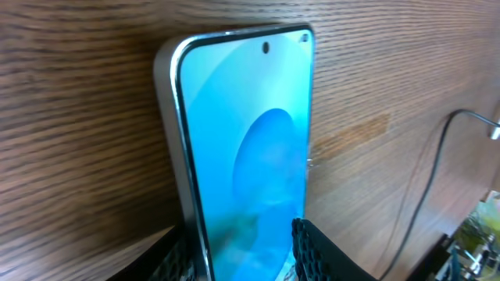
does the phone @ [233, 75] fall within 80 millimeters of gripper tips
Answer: yes
